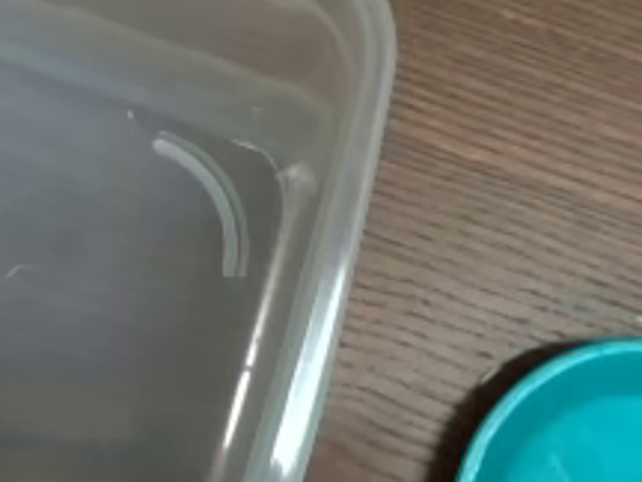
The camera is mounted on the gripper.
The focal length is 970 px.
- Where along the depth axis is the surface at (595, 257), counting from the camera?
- 259mm
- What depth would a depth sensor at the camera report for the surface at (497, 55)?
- 267mm
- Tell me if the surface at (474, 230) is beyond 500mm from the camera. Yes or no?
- no
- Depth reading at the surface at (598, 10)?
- 271mm
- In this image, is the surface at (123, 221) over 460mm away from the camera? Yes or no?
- no
